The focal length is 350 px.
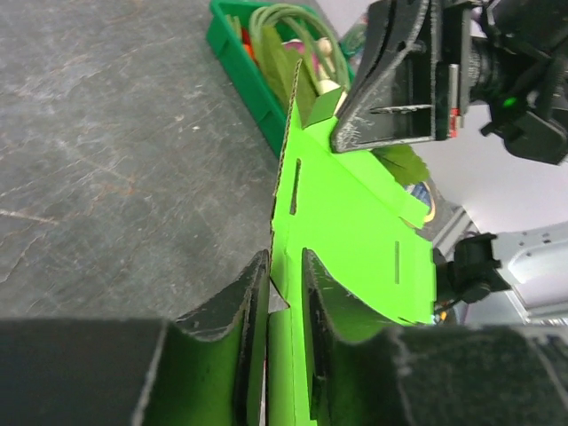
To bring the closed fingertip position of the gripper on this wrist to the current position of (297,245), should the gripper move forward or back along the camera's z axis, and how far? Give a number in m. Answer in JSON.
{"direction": "forward", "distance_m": 0.029}

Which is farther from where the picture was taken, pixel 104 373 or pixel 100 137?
pixel 100 137

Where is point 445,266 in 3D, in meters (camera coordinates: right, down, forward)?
(0.260, 0.088, 0.576)

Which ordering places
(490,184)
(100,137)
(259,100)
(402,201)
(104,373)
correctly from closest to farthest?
(104,373)
(402,201)
(100,137)
(259,100)
(490,184)

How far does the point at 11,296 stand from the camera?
0.29 meters

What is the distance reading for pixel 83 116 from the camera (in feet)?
1.27

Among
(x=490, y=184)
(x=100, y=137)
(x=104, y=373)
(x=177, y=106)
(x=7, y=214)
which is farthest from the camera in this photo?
(x=490, y=184)

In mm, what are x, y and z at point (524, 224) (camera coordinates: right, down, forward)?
(526, 23, 774)

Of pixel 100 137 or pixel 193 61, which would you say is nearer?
pixel 100 137

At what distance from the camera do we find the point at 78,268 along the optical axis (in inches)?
12.92

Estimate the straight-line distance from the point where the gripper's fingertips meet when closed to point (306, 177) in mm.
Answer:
64

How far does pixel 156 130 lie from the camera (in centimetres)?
43.5

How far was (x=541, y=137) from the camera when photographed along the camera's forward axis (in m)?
0.29

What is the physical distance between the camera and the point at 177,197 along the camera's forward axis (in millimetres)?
416

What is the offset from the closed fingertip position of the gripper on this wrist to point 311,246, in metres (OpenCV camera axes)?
(0.015, -0.002, 0.042)

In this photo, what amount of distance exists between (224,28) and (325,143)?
0.38 meters

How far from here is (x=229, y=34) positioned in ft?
1.63

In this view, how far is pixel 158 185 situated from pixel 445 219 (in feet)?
2.05

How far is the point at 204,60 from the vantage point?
530 mm

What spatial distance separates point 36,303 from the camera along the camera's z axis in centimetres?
30.0

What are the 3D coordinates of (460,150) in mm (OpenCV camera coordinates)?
(386, -143, 782)

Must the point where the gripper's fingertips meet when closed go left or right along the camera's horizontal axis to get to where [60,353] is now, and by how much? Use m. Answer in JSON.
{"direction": "left", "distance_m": 0.019}

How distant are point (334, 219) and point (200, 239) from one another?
0.24 meters

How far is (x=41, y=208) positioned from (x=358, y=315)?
1.168ft

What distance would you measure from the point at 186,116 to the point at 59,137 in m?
0.16

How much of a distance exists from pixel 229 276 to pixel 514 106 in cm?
33.5

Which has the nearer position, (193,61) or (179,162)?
(179,162)
